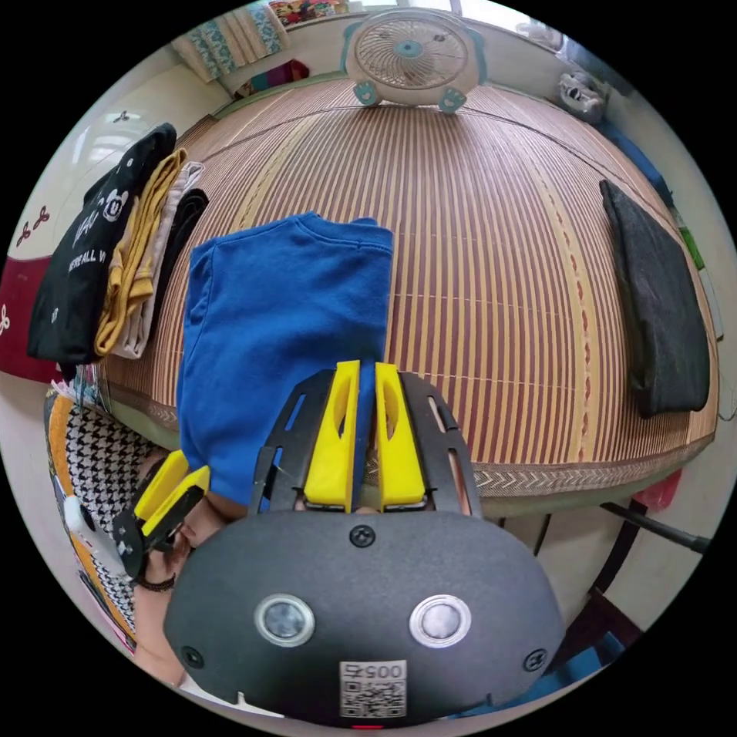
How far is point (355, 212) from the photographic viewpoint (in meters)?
0.208

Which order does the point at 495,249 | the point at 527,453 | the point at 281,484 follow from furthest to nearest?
the point at 495,249 → the point at 527,453 → the point at 281,484

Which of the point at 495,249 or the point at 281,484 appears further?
the point at 495,249

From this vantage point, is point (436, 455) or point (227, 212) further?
point (227, 212)

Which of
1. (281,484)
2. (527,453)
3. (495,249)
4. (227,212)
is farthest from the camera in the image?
(227,212)

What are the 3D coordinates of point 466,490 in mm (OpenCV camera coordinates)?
(32, 39, 59)

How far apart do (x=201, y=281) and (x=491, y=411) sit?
34.0 cm

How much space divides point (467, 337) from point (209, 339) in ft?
0.841

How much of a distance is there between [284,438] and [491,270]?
0.722 feet

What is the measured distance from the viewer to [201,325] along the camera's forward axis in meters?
0.197

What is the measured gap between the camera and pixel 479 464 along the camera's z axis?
0.528ft

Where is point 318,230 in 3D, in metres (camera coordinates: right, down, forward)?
(-0.050, -0.136, 0.188)

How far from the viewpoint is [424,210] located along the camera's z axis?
0.650 ft

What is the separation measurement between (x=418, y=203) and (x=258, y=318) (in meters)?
0.212

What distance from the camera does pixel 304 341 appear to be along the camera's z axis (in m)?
0.180

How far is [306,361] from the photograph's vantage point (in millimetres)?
185

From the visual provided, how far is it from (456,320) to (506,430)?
0.107 m

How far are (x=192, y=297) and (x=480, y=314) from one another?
0.319 m

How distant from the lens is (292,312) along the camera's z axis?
18.6 cm

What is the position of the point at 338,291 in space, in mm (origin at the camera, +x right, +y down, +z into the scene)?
(-27, -68, 183)

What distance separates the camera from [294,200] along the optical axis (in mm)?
225

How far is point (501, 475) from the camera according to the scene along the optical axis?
0.513 ft

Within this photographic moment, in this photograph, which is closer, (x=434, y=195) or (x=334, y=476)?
(x=334, y=476)
